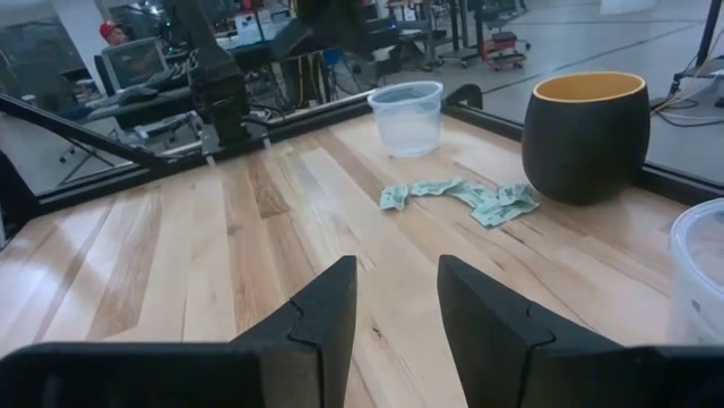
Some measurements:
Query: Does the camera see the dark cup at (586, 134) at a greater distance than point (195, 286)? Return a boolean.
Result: false
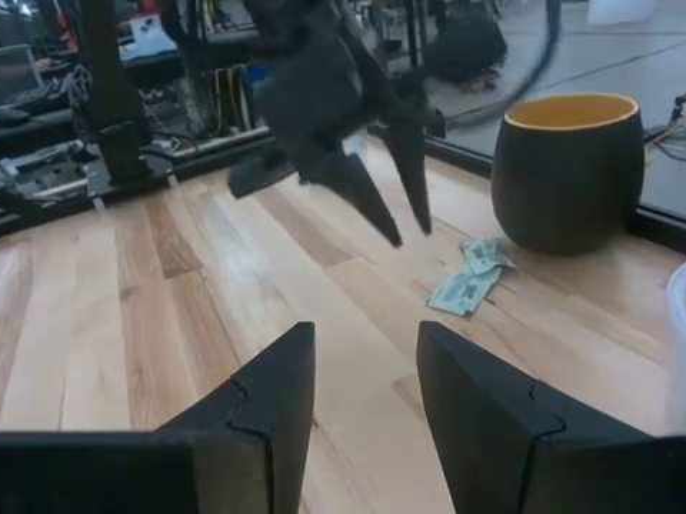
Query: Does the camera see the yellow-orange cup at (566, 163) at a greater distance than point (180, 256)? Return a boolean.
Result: false
